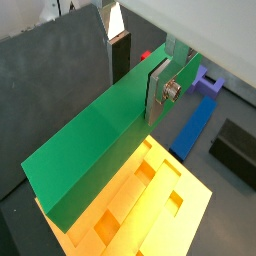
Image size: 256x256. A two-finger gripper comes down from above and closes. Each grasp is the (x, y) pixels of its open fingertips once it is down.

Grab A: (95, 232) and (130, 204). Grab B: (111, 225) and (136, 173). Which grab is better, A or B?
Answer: B

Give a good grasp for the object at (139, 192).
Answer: [[116, 186], [138, 213]]

